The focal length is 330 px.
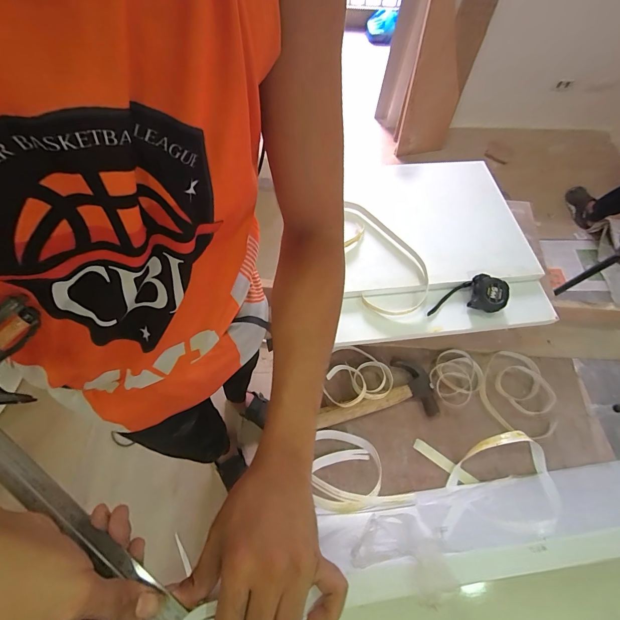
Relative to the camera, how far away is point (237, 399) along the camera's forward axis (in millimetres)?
1275

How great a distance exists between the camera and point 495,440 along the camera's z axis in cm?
62.4

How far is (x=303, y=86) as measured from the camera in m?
0.248

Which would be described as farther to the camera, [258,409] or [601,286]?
[601,286]

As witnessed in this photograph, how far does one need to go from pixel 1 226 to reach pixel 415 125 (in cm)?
210.9

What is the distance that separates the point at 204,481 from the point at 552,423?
46.02 inches

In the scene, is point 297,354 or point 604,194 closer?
point 297,354

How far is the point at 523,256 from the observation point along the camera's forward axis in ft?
2.323

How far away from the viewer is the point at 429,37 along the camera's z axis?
1.547 m

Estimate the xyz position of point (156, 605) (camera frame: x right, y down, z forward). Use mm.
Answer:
(-112, 216, 238)

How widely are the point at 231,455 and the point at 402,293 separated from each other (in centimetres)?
97.6

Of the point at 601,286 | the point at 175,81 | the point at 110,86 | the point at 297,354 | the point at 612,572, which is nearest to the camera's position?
the point at 110,86

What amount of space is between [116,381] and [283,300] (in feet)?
0.730

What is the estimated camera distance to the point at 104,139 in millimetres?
180

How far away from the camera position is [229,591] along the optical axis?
0.769 feet

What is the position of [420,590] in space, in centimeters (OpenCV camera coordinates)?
(8.6, 21.8, 25.4)

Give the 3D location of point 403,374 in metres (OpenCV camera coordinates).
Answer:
(0.201, 0.140, 0.704)

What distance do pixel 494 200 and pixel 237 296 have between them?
2.300 ft

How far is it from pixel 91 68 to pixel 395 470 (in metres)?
0.693

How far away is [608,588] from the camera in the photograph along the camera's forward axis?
562 mm

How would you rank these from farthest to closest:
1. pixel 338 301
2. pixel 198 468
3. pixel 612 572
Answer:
pixel 198 468 → pixel 612 572 → pixel 338 301

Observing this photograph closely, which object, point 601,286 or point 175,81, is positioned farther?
point 601,286

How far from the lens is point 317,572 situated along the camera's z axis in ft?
0.836
